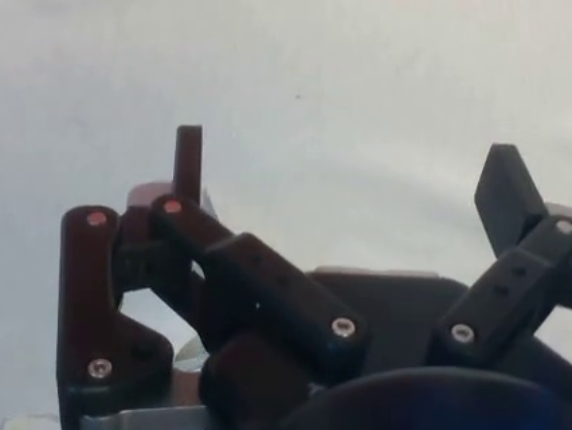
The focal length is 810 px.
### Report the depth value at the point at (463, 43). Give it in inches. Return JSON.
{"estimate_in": 22.2}

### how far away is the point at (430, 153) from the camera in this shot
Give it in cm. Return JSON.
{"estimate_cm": 61.6}

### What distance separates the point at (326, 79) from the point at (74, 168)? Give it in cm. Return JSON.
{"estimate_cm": 18.9}

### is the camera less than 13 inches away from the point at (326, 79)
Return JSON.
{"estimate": false}

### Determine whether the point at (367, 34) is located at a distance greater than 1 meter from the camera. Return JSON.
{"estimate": false}

